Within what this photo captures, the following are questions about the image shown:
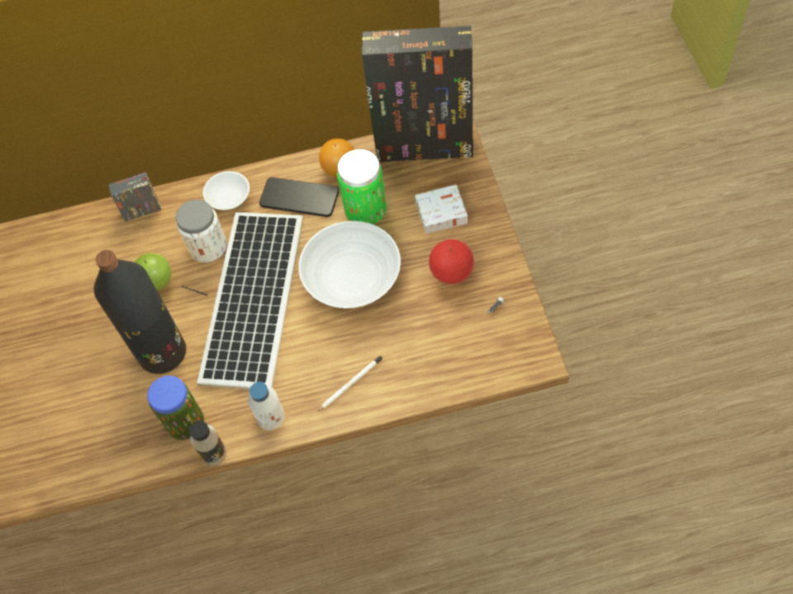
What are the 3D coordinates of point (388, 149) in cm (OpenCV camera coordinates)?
(-1.5, -28.2, 190.9)

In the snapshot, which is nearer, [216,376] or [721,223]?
[216,376]

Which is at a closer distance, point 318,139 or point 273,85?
point 273,85

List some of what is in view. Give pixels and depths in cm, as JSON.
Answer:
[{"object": "jar", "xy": [362, 186], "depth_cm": 176.5}, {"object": "pencil", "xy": [351, 383], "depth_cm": 170.1}]

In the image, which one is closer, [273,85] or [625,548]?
[273,85]

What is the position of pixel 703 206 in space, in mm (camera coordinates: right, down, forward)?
(855, -252, 2783)

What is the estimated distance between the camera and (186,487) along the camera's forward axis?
247.6cm

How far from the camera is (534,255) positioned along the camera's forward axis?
2743 mm

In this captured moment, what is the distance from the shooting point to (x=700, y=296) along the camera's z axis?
8.669 feet

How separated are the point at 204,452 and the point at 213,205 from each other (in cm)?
51.6

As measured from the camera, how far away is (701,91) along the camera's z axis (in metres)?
2.988

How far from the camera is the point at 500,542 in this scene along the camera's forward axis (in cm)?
235.3

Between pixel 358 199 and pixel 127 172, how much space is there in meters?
0.759

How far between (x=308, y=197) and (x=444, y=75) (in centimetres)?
36.1

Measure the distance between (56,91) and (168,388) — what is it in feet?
2.609

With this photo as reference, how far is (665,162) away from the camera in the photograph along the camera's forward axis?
9.406 feet

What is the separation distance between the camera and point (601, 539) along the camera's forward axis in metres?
2.340

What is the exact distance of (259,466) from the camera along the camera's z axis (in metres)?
2.491
